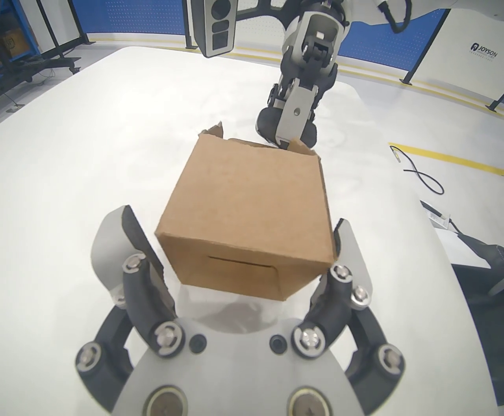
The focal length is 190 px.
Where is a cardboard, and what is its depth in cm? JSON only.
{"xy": [245, 223], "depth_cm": 8.9}
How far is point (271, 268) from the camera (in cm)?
9.3
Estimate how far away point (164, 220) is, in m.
0.089
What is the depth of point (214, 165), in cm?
11.1
